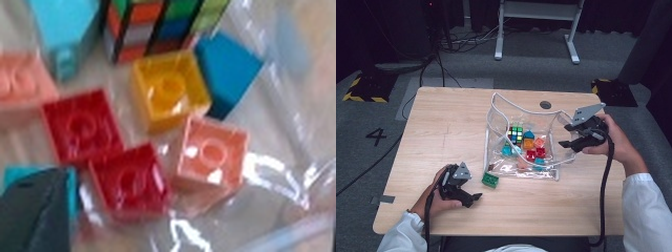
### Estimate how far from the lens the spot at (x=179, y=119) is. Answer in a sentence.
I'd estimate 267mm.

### From the camera, how far is the spot at (x=60, y=141)? Tell me briefly.
Looks like 247mm.

### What depth would a depth sensor at the camera report for the spot at (x=117, y=82)? Tell me briefly.
Maybe 286mm.

### Based on this photo, what's the distance between the spot at (x=179, y=119) and the spot at (x=18, y=3)? Answer in a sentence.
It's about 108mm.

